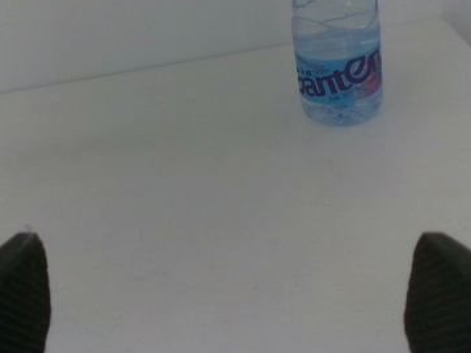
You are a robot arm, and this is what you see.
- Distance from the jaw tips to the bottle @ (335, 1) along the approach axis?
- 13.0 inches
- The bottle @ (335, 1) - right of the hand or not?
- Yes
